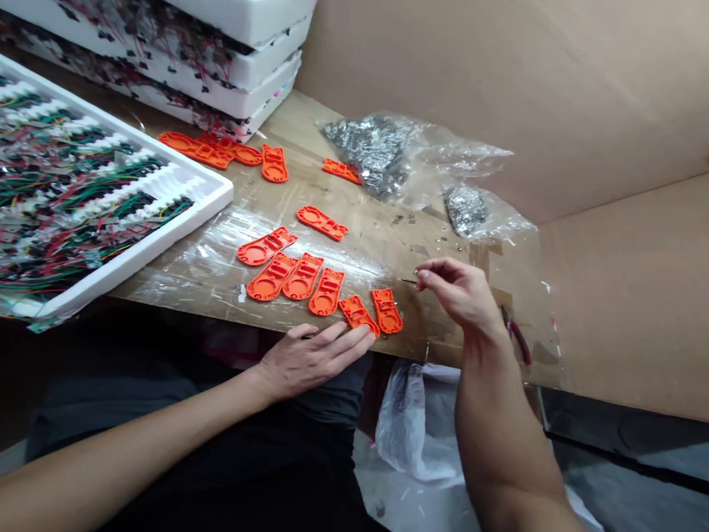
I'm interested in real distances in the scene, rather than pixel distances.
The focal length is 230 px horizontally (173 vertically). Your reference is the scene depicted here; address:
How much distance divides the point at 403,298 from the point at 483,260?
0.896 ft

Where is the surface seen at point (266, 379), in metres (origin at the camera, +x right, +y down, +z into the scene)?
(-0.111, 0.189, 0.285)

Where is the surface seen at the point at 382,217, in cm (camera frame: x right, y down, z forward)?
(5.3, -12.3, 45.4)

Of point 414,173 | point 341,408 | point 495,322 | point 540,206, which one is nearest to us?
point 495,322

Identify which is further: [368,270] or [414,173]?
[414,173]

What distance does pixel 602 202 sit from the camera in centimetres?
66.7

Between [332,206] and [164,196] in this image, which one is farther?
[332,206]

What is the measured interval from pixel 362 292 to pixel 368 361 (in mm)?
180

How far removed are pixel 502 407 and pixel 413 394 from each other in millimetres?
286

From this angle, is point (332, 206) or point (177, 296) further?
point (332, 206)

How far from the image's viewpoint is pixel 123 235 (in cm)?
21.7

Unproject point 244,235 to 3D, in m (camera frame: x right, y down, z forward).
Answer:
(-0.151, -0.055, 0.310)

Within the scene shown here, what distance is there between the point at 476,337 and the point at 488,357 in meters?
0.03

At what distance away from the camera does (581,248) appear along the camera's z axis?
0.66m

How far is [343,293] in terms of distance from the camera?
35.4cm

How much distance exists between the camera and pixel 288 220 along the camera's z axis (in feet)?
1.17

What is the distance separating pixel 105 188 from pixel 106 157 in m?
0.05

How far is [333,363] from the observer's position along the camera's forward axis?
11.47 inches

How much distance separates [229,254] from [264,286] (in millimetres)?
72

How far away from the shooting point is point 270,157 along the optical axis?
1.208 ft

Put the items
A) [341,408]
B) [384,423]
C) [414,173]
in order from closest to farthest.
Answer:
[341,408], [414,173], [384,423]

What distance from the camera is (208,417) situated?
23.6 centimetres

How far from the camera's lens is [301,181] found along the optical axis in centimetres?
39.2
